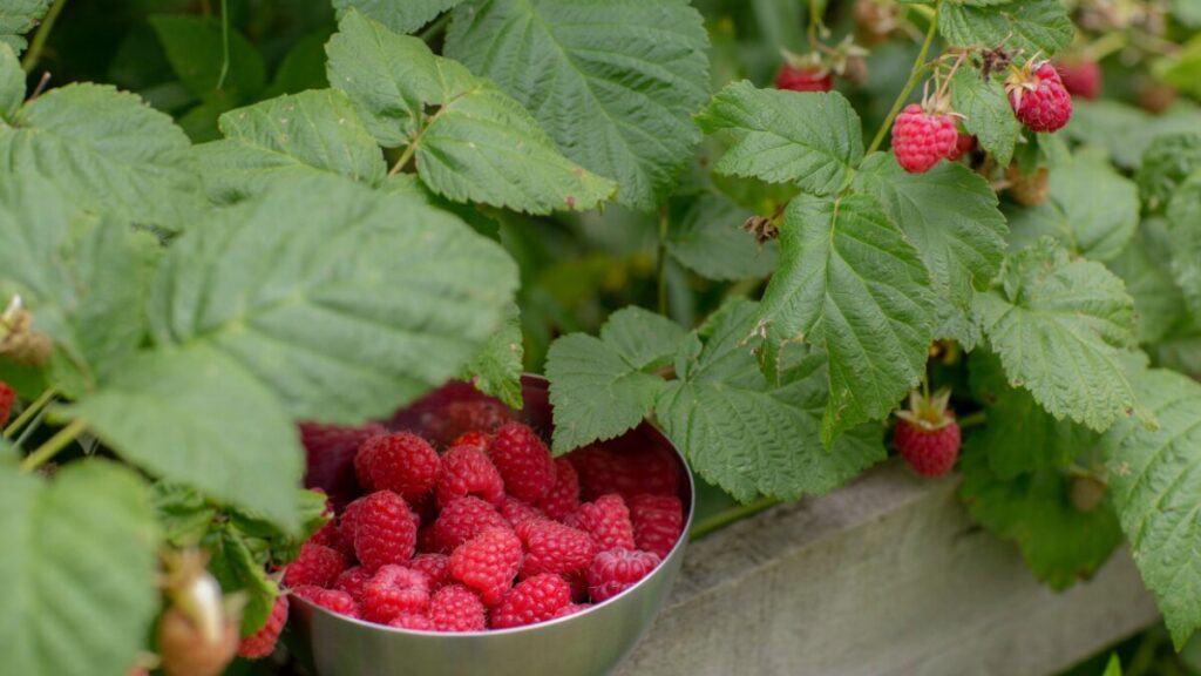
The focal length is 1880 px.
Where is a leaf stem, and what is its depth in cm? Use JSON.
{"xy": [731, 518], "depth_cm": 59.6}
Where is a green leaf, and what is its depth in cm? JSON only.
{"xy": [337, 297], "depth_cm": 39.6}
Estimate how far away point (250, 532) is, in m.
0.443
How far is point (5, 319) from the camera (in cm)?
39.8
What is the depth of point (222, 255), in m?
0.404
